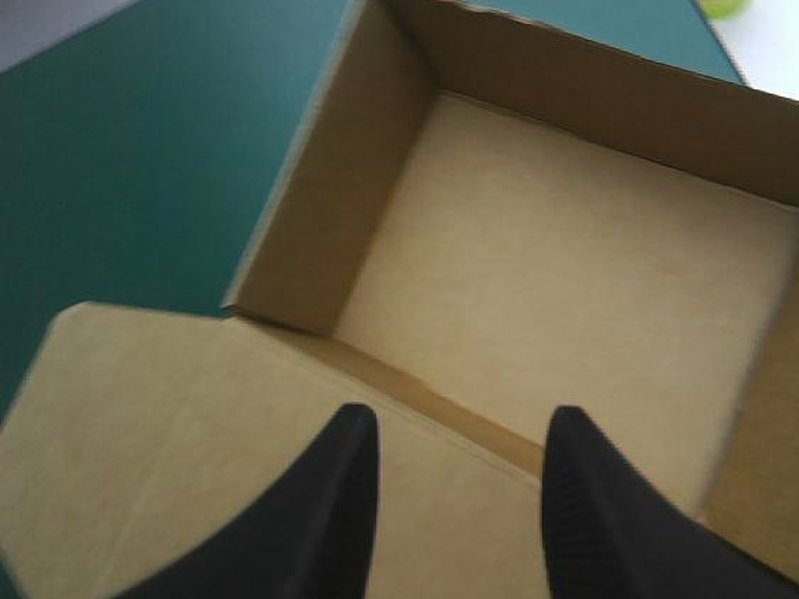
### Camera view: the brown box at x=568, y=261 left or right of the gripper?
Right.

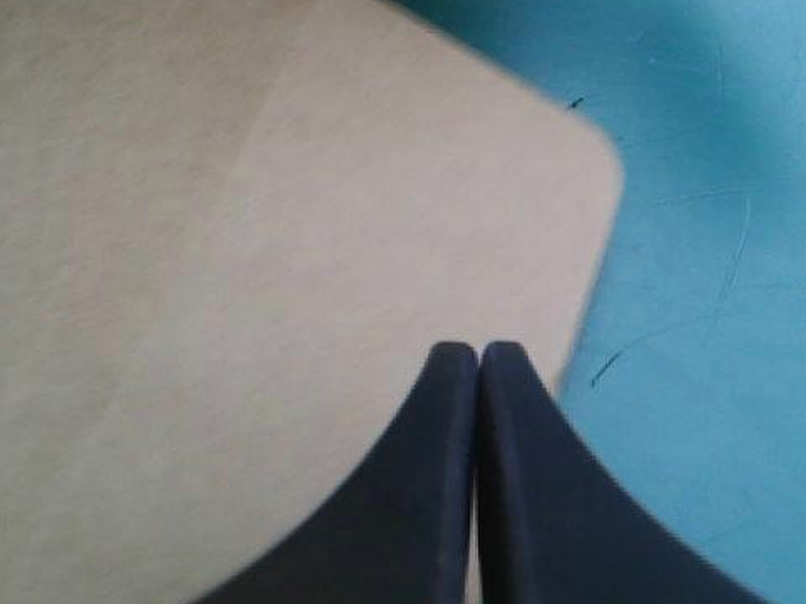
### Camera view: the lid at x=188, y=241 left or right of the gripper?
Left.

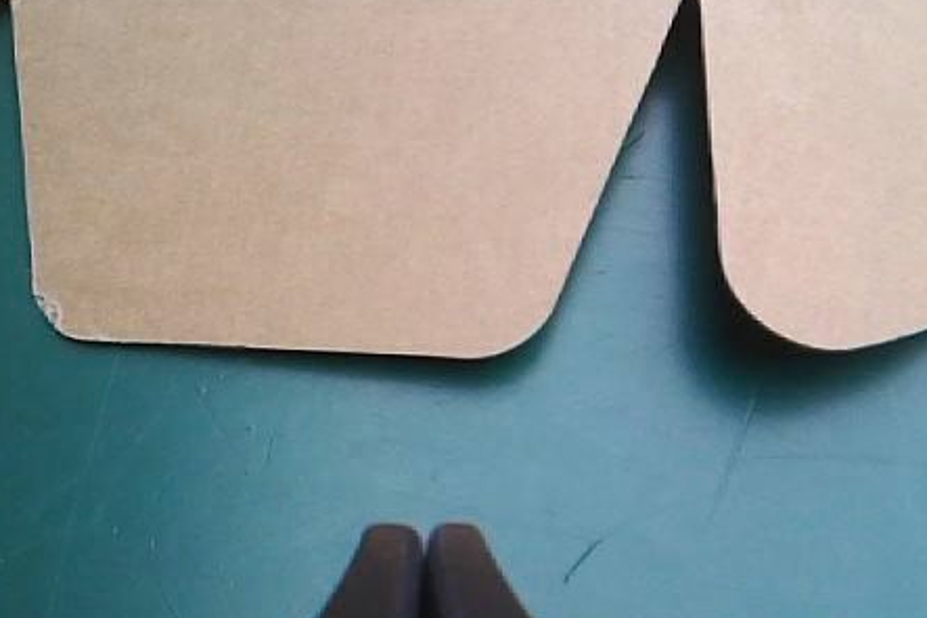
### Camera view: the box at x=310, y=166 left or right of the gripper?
Left.

